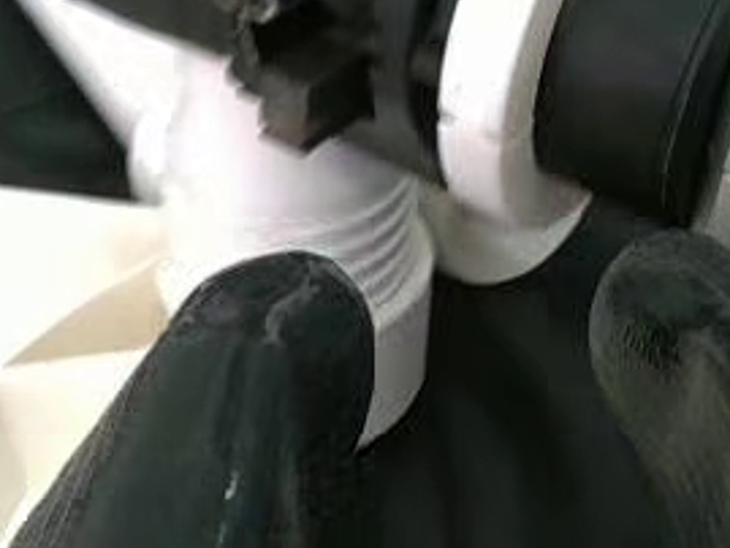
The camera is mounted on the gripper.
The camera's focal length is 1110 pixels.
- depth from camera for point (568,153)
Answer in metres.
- approx. 0.136m
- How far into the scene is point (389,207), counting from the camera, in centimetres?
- approx. 20.9cm
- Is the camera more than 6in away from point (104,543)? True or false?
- false
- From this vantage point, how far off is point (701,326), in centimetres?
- approx. 7.9cm
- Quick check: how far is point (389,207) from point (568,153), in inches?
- approx. 3.0in
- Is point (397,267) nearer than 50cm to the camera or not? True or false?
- true
